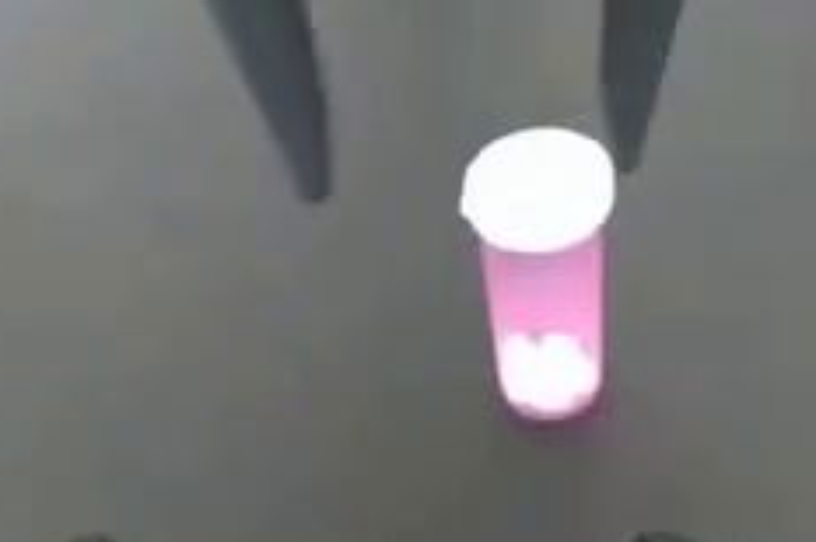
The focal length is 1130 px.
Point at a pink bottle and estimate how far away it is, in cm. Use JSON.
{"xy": [541, 180], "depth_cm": 20.8}
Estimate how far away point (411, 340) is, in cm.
26.9
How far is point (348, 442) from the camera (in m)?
0.26
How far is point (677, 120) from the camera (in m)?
0.29
